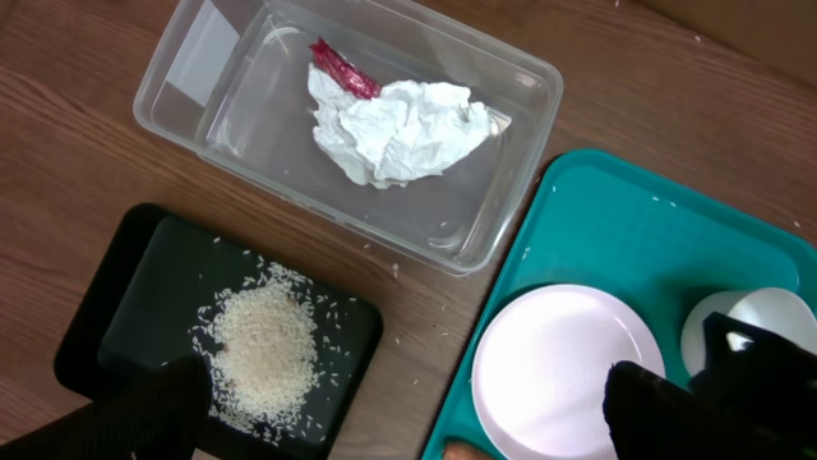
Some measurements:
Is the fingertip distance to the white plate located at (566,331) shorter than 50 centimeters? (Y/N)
Y
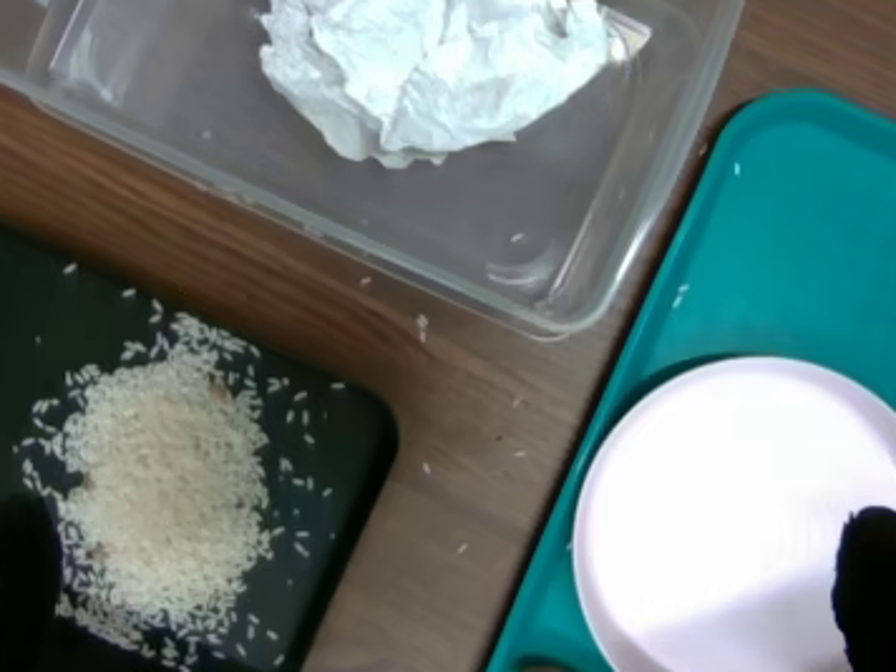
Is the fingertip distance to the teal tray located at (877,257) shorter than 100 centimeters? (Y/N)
Y
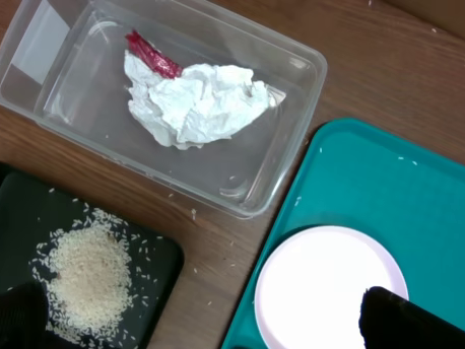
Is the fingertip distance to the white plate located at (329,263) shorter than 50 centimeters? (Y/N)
Y
